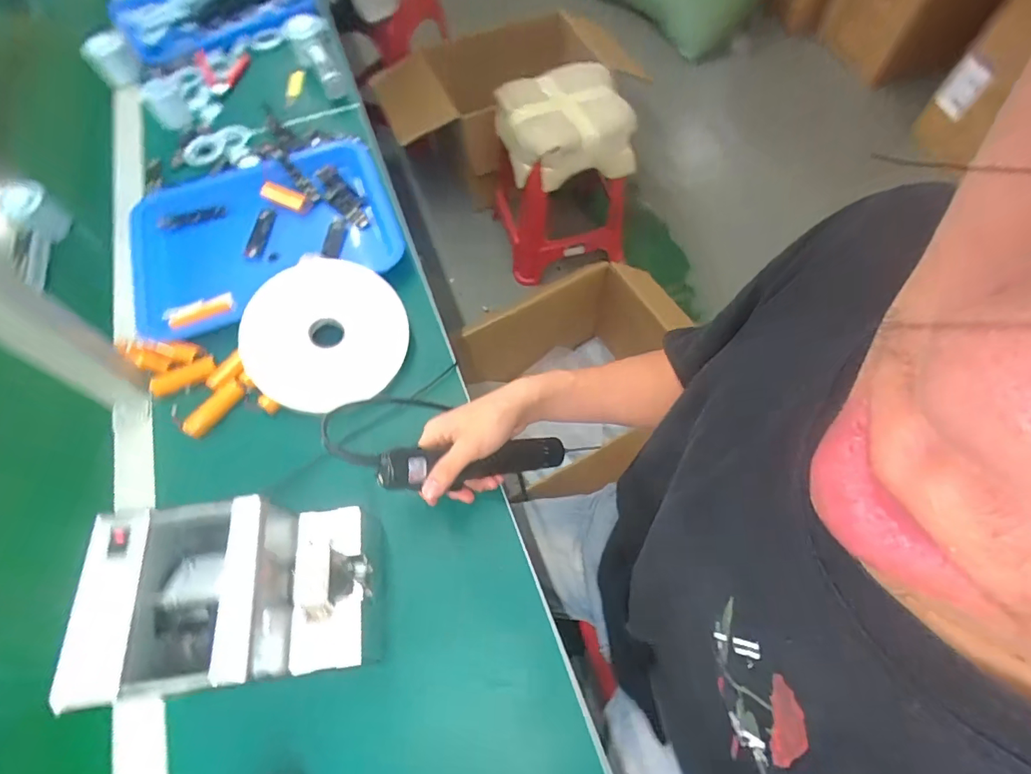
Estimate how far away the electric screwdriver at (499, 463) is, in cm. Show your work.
Opposite edges: (376, 472), (564, 458)
True size across the line of sight ≈ 18.7 cm
Size in the image = sqrt((564 - 376)^2 + (472 - 458)^2) = 189 px
Focal length ≈ 500 px
Depth = focal length * true size / size in the image = 500 * 18.7 / 189 = 49.5 cm
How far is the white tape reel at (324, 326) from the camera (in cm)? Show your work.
Opposite edges: (238, 335), (409, 335)
True size across the line of sight ≈ 19.8 cm
Size in the image = 409 - 238 = 171 px
Depth = focal length * true size / size in the image = 500 * 19.8 / 171 = 57.9 cm
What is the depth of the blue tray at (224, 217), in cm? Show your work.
Opposite edges: (133, 281), (389, 197)
True size across the line of sight ≈ 36.8 cm
Size in the image = sqrt((389 - 133)^2 + (281 - 197)^2) = 269 px
Depth = focal length * true size / size in the image = 500 * 36.8 / 269 = 68.4 cm
